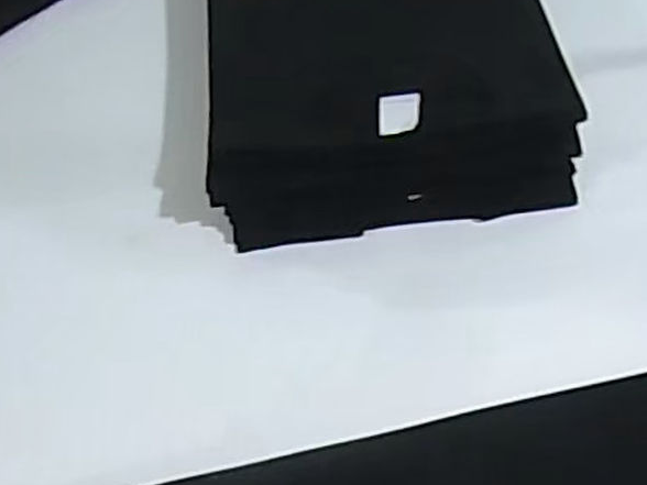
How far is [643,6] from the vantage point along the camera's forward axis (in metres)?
0.822

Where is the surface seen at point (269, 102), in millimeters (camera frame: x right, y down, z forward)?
(-44, -116, 684)

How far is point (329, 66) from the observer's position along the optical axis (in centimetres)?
68.6

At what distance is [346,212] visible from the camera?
686 millimetres

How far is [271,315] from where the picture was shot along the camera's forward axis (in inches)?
28.00

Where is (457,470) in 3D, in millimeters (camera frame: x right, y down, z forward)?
(106, 179, 651)

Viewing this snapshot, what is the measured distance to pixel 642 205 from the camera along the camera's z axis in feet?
2.242

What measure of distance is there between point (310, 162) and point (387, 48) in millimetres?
117

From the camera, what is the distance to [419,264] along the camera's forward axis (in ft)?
2.282

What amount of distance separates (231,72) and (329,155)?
0.111 meters

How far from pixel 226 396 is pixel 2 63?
400 mm

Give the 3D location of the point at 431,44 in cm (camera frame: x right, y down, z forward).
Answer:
(9.2, -16.8, 68.6)

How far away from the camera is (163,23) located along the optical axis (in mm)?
820

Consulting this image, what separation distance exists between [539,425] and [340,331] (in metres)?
0.179

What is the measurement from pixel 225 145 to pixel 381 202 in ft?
0.444

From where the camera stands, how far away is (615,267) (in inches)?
26.67

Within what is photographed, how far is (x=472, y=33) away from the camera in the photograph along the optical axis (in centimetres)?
68.7

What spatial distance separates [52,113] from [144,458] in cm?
32.4
